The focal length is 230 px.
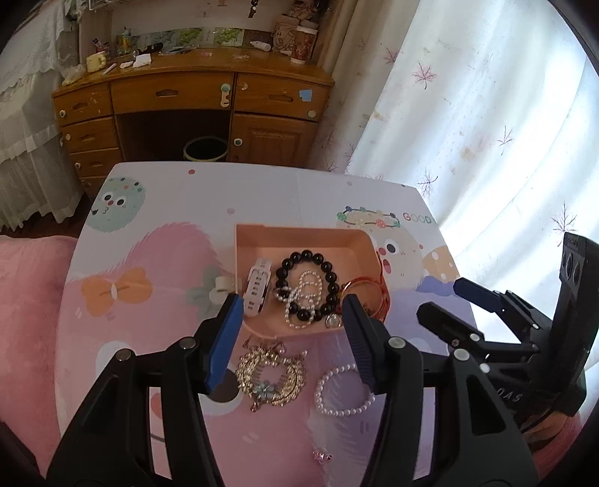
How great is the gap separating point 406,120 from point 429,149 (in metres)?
0.092

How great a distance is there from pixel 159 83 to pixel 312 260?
79.0 cm

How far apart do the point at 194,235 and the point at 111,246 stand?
0.128m

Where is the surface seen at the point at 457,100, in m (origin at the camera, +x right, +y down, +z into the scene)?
(0.366, -0.302, 0.350)

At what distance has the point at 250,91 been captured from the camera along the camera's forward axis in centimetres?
67.6

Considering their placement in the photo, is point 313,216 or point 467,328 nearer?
point 467,328

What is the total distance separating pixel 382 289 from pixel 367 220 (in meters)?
0.157

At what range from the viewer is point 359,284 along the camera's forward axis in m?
0.300

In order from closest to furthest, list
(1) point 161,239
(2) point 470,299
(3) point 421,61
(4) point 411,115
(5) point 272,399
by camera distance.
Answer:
1. (2) point 470,299
2. (5) point 272,399
3. (1) point 161,239
4. (3) point 421,61
5. (4) point 411,115

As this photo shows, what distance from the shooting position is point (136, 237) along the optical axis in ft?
0.874

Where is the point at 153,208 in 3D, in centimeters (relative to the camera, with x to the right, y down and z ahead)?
(-21.2, -4.0, 30.0)

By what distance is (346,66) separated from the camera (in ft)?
2.082

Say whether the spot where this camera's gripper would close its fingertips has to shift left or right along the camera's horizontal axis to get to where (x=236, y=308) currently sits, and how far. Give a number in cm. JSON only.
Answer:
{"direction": "left", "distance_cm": 2.8}

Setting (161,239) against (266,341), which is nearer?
(266,341)

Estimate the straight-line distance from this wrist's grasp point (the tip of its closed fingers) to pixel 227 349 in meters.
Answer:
0.054

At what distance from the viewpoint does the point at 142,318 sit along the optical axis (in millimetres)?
212

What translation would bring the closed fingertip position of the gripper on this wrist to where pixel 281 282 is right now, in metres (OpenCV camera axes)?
(-0.014, 0.022, 0.139)

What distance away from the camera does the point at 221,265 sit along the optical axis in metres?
0.279

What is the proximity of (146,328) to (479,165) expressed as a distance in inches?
22.52

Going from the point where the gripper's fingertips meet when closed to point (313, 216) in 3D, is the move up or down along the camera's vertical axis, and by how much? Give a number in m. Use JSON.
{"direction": "up", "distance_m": 0.064}

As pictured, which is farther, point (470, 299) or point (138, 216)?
point (138, 216)

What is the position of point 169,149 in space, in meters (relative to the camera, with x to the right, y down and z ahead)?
(-0.696, -0.481, 1.091)

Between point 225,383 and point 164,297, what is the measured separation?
121mm

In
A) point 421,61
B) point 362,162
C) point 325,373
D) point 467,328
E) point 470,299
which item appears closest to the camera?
point 467,328

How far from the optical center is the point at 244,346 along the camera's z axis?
0.745 feet

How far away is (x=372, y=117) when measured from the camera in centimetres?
50.1

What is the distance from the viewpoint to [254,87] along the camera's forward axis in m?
0.668
